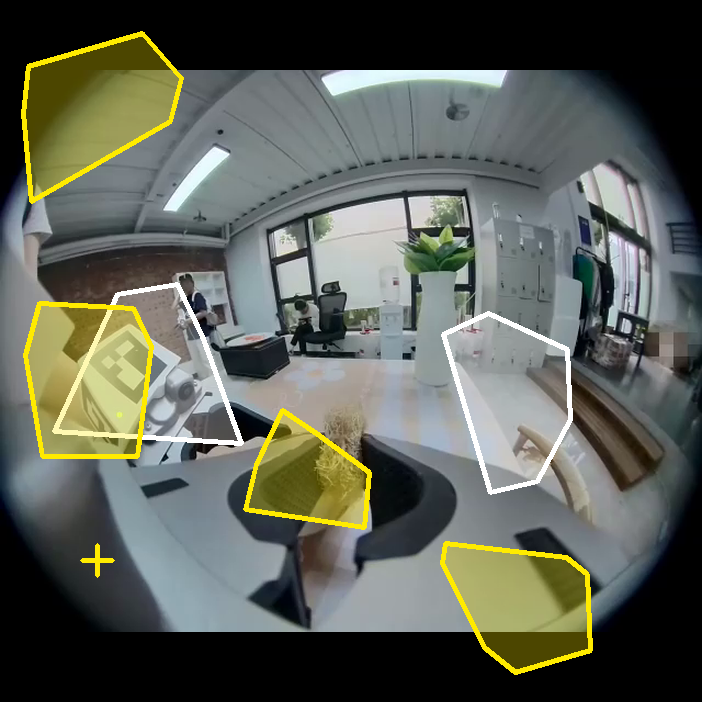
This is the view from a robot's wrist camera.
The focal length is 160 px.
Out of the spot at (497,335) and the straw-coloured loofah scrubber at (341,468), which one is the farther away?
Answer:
spot at (497,335)
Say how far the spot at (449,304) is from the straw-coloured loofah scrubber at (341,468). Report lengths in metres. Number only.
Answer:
0.32
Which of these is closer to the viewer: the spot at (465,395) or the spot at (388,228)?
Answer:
spot at (465,395)
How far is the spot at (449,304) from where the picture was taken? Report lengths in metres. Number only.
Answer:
0.27
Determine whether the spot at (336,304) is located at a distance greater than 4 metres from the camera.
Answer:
No
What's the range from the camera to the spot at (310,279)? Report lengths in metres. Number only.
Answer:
2.82
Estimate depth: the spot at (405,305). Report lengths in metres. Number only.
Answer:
2.53
